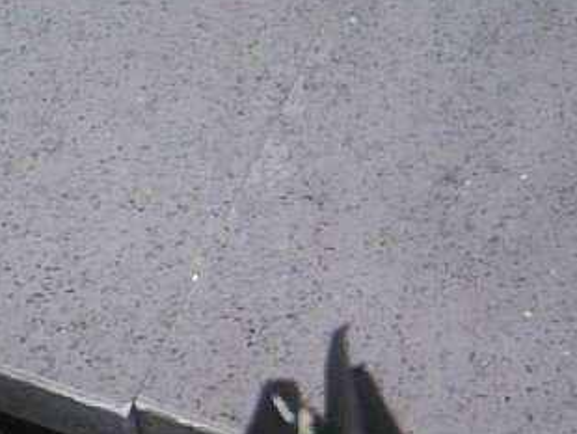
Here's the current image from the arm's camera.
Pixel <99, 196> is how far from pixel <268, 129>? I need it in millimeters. 81
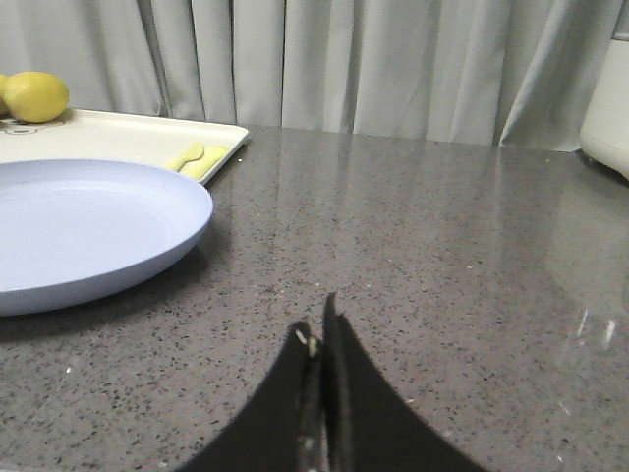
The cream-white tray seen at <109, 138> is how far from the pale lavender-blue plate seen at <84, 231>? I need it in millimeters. 274
